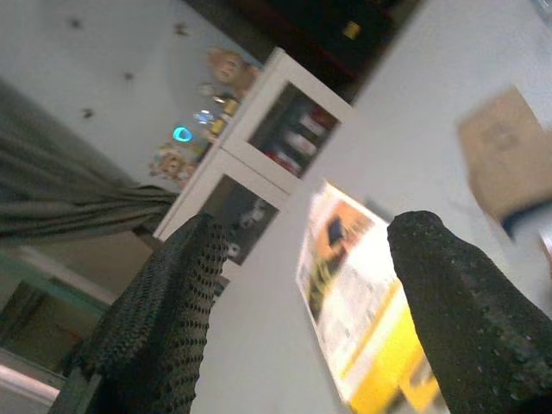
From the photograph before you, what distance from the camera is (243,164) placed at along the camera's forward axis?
3.577 feet

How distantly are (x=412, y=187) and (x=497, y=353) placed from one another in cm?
28.9

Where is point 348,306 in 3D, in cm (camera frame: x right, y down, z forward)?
(4.8, 6.8, 23.8)

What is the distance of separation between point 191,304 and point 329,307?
20.1 centimetres

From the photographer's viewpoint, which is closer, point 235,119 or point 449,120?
point 449,120

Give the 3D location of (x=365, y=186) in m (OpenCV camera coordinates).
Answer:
(0.104, -0.024, 0.415)

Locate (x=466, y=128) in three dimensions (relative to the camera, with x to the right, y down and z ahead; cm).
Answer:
(16.5, -6.8, 30.4)

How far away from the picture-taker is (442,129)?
0.337 m

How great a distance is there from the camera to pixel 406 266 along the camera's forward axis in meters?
0.092

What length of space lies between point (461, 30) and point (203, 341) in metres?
0.495

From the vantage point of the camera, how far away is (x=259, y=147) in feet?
3.625

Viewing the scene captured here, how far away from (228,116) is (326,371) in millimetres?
1143

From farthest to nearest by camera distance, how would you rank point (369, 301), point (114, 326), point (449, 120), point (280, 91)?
point (280, 91) → point (449, 120) → point (369, 301) → point (114, 326)

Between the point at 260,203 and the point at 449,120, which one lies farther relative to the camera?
the point at 260,203

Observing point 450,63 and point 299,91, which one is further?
point 299,91

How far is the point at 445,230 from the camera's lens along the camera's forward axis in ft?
0.268

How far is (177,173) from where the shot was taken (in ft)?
4.297

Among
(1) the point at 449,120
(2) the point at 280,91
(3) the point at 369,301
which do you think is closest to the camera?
(3) the point at 369,301

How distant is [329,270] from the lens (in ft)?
0.894

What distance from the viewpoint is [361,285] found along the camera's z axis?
9.13 inches

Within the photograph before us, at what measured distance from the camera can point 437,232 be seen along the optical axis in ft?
0.267

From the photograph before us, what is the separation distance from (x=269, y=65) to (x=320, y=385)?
0.965m

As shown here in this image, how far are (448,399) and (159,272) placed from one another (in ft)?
0.212
